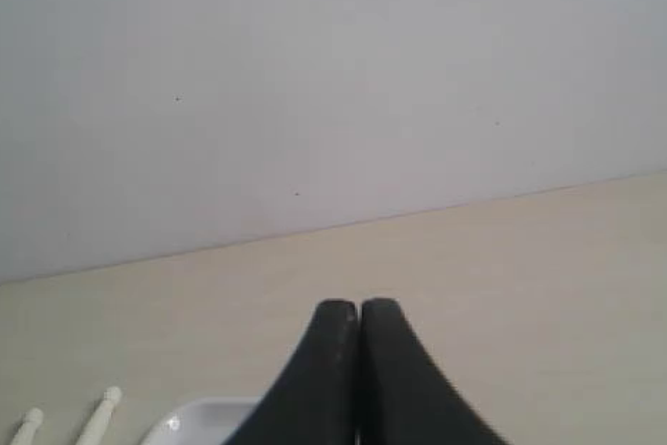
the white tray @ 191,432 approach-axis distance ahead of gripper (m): 0.266
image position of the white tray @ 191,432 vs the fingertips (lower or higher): lower
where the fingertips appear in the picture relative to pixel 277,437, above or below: above
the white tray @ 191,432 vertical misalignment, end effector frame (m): 0.252 down
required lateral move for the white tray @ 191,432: left
